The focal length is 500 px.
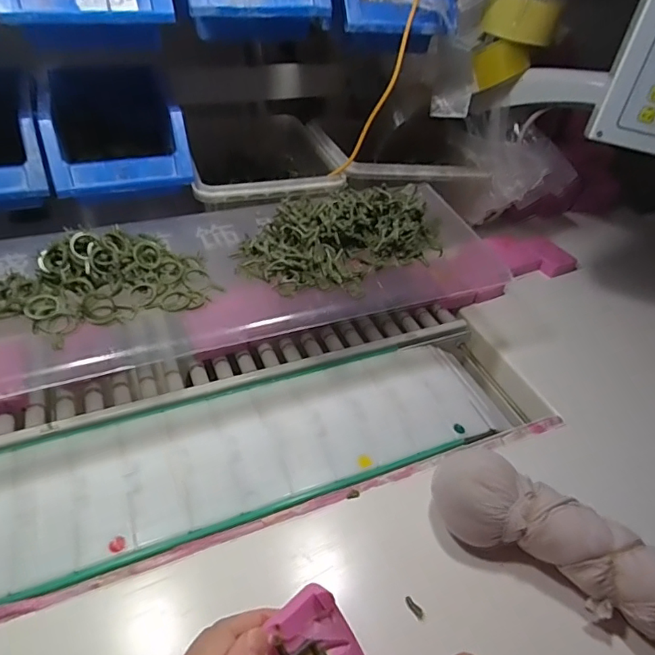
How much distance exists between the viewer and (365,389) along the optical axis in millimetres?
461

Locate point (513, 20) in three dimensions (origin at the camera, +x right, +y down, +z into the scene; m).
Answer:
(0.202, -0.335, 0.541)

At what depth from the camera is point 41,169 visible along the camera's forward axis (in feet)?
1.413

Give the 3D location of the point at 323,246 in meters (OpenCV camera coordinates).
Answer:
(-0.003, -0.070, 0.431)

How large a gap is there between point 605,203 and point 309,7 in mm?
625

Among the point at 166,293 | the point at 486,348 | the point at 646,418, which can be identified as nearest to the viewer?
the point at 166,293

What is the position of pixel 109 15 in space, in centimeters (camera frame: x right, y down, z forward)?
(-16.5, -23.6, 37.5)

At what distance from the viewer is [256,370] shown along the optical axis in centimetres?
48.2

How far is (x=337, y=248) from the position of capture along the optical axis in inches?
17.08

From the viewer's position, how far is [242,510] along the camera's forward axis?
36.9 cm

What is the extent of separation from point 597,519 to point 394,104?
499mm

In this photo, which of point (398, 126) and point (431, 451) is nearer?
point (431, 451)

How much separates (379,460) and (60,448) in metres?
0.255

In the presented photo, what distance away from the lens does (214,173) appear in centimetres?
64.1

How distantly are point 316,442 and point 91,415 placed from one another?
0.636 feet

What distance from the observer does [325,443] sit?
1.364 feet

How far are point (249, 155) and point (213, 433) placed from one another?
15.04 inches

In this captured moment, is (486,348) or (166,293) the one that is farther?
(486,348)

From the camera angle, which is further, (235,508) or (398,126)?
(398,126)

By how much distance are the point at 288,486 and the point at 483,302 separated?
0.335 meters

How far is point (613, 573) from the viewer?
322 mm

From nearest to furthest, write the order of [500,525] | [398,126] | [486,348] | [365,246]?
1. [500,525]
2. [365,246]
3. [486,348]
4. [398,126]

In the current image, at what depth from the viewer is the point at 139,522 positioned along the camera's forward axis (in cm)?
35.5
